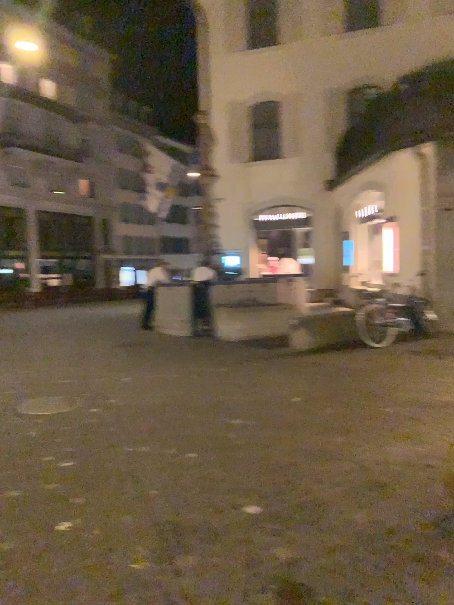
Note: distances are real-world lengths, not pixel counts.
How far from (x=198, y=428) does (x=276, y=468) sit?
1144 millimetres

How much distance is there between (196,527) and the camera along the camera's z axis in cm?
297

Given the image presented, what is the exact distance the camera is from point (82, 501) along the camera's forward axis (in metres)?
3.35

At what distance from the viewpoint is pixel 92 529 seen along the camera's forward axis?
2.99 meters

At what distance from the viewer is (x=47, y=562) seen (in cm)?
267

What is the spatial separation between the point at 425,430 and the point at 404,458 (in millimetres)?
574

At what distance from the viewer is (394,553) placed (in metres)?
2.58

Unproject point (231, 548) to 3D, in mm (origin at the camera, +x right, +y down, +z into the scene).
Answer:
(31, 1373, 2732)

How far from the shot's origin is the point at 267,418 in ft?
15.4

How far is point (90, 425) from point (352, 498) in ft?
8.96

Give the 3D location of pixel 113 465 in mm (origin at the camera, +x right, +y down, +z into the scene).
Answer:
(-877, 1324, 3918)

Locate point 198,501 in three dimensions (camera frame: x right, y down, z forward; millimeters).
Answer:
(-178, 1337, 3273)

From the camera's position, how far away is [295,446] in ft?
13.2

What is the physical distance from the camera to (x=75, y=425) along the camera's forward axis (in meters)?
4.90

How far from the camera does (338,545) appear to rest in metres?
2.68
